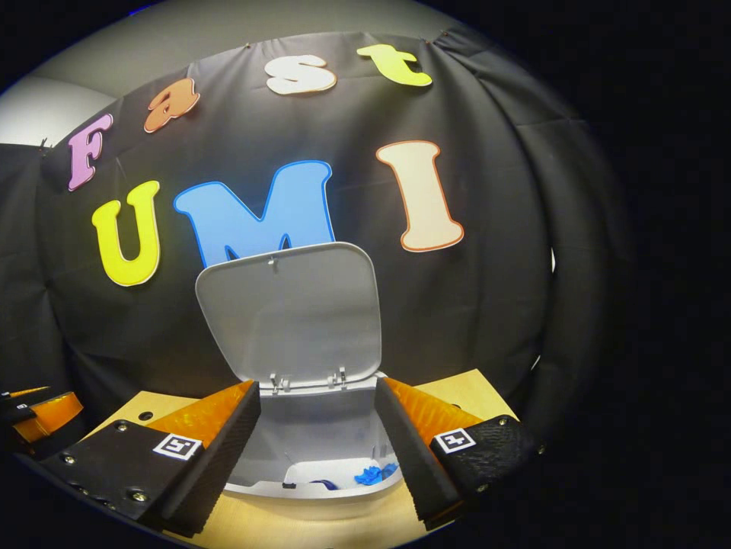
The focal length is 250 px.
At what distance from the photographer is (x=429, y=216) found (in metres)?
0.494

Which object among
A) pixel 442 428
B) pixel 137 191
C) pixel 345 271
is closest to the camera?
pixel 442 428

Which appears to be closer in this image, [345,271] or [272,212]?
[345,271]

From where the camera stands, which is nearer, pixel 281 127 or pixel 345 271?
pixel 345 271

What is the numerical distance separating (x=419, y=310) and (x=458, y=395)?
0.274m

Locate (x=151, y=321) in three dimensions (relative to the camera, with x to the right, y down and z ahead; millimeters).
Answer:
(-519, 132, 418)

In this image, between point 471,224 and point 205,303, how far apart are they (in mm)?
537

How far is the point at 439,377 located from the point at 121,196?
100.8cm

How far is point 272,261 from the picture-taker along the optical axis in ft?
0.678

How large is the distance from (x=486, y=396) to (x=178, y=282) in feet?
2.604

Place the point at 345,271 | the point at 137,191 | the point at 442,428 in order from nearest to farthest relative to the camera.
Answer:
the point at 442,428, the point at 345,271, the point at 137,191

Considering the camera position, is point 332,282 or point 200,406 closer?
point 200,406

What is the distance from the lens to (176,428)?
0.199 feet

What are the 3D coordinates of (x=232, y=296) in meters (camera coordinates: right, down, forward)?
(-0.128, 0.025, 0.211)

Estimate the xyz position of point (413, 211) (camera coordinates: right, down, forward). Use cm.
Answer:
(10.3, -14.6, 48.7)

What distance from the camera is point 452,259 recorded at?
52.2 cm

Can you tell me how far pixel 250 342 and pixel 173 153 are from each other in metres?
0.533

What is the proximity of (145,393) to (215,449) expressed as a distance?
80.0cm

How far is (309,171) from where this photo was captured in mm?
434

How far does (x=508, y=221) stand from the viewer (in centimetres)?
52.9

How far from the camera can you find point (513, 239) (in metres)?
0.539

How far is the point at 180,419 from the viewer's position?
0.227ft

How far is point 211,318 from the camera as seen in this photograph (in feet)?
0.697
